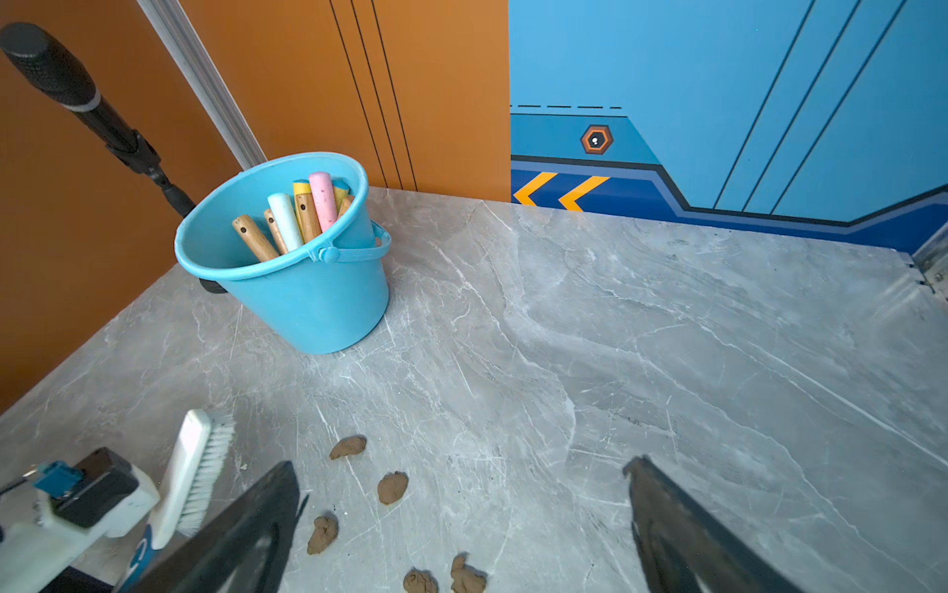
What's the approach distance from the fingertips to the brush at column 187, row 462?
0.104 metres
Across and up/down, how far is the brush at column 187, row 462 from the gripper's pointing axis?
0.208 metres left, then 0.131 metres down
